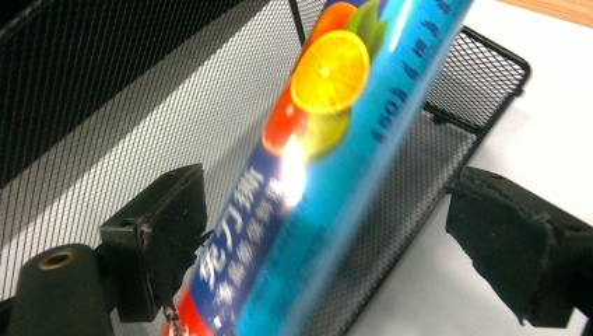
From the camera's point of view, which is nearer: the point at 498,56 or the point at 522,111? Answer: The point at 498,56
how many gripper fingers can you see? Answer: there are two gripper fingers in view.
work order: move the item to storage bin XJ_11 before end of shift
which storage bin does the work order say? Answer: bin XJ_11
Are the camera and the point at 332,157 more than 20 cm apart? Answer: Nope
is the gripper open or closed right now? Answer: it's open
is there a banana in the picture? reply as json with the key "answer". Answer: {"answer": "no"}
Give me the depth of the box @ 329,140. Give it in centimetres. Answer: 11.1 cm
